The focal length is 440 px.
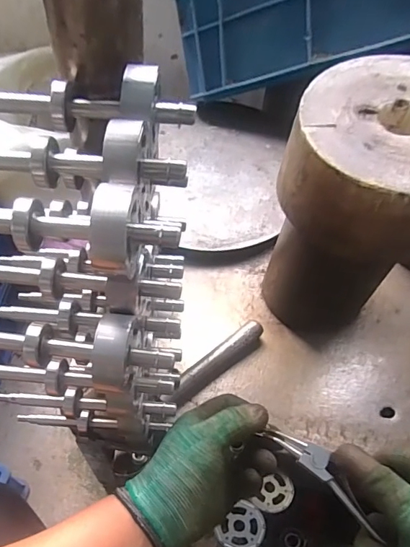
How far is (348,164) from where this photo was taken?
1.143 feet

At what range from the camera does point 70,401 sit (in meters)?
0.35

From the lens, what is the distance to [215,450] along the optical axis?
1.051 feet

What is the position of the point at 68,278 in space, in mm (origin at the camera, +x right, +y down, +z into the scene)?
(-101, 7, 313)

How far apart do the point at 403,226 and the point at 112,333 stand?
0.23 metres

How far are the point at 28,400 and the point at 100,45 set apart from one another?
27.5cm

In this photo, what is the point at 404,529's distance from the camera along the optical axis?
0.28 metres

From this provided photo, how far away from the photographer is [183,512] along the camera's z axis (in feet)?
0.99

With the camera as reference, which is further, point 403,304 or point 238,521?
point 403,304

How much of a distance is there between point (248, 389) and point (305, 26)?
1.415ft

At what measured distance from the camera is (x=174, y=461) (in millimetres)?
315

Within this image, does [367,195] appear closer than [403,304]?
Yes

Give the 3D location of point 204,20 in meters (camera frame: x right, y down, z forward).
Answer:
(-0.013, -0.291, 0.641)

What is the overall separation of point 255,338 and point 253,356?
0.068ft

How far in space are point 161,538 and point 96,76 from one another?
0.34 meters

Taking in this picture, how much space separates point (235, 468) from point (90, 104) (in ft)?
1.00

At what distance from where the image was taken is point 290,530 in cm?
74.3

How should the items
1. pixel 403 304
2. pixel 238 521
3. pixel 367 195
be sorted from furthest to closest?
pixel 403 304
pixel 238 521
pixel 367 195

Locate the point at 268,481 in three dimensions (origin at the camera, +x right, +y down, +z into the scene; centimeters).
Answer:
(6.9, 23.2, 45.5)

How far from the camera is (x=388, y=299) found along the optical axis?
1.835 feet

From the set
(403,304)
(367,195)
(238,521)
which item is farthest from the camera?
(403,304)

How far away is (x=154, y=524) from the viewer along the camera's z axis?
11.61 inches
